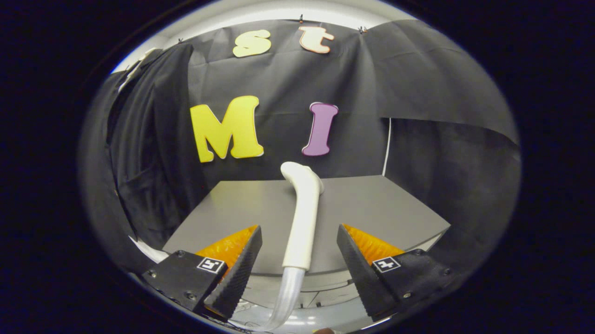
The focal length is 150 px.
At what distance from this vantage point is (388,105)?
554 millimetres

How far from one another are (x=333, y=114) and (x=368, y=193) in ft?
1.696

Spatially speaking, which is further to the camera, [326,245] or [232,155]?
[232,155]

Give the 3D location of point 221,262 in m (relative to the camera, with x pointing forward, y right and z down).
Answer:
(0.065, -0.050, 0.067)

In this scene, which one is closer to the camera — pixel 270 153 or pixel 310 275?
pixel 310 275

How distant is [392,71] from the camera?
43.4 cm

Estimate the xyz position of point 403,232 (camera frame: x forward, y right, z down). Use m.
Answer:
(0.187, 0.172, 0.123)

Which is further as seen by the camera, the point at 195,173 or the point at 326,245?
the point at 195,173

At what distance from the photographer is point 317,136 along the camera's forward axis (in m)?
0.720

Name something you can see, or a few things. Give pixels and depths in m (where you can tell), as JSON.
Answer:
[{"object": "grey bench", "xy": [372, 204], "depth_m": 0.294}, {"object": "white steamer", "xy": [303, 218]}]

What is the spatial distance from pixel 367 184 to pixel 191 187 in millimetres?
460

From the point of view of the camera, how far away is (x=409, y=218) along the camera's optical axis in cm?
22.3

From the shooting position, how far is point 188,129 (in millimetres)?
236

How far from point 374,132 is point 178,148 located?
2.675 ft

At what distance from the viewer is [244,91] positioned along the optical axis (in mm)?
550

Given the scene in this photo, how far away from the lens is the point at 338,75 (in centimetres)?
59.6

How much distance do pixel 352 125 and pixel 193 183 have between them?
28.81 inches

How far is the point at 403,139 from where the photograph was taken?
1.964 ft
